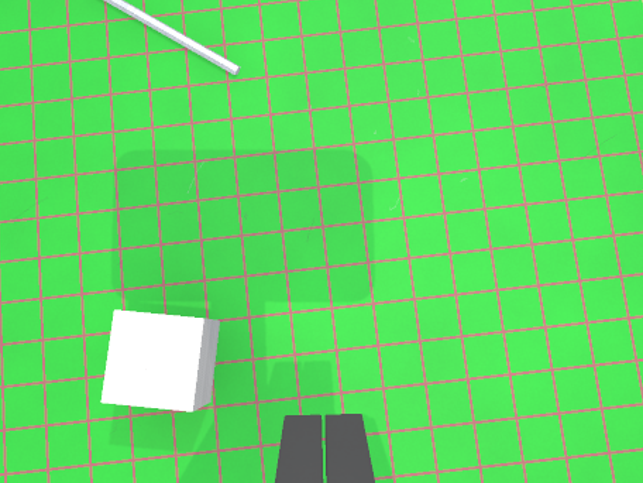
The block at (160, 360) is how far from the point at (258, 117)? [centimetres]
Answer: 9 centimetres
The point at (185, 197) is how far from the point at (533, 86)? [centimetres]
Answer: 13 centimetres
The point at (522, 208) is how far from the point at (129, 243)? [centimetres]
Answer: 14 centimetres
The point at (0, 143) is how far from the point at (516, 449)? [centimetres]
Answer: 21 centimetres
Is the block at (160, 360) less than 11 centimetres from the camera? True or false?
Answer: False
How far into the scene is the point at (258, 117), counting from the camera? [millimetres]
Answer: 220 millimetres
